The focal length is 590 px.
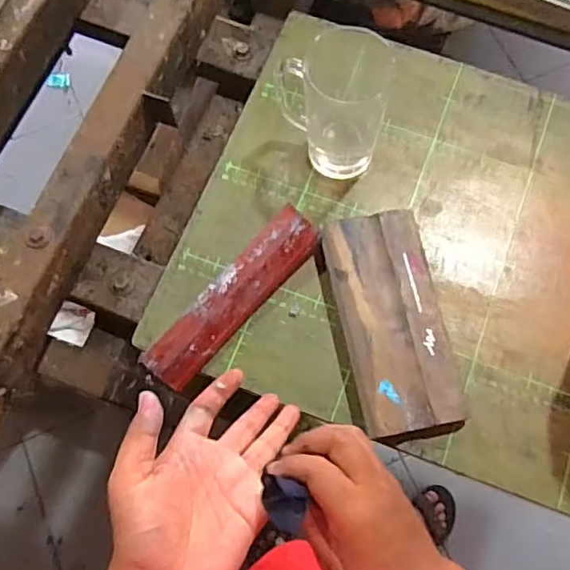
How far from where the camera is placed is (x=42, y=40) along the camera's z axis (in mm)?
629

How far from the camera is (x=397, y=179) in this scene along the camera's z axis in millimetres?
584

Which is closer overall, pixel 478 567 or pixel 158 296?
pixel 158 296

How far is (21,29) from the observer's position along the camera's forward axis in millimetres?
601

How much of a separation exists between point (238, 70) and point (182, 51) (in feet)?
0.214

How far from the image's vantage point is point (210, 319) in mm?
533

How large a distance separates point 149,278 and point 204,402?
0.200m

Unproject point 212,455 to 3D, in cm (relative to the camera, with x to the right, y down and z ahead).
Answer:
(-4.9, 11.5, 39.5)

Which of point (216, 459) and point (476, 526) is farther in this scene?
point (476, 526)

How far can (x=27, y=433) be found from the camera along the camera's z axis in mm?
1427

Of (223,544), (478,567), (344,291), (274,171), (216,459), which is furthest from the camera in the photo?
(478,567)

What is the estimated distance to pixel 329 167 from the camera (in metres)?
0.579

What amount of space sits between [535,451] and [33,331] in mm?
451

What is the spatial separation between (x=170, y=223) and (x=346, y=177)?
192 millimetres

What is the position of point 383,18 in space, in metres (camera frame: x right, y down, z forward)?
(0.222, -0.601, 1.347)

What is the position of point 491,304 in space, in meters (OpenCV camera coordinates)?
(0.193, 0.018, 0.543)

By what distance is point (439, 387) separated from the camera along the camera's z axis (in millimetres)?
493

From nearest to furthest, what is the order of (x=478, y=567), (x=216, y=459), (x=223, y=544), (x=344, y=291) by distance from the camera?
1. (x=223, y=544)
2. (x=216, y=459)
3. (x=344, y=291)
4. (x=478, y=567)

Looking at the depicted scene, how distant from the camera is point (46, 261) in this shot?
20.55 inches

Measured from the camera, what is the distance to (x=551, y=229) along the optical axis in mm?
566

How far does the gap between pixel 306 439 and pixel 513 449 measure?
225mm

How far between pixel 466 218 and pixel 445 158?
0.067 m
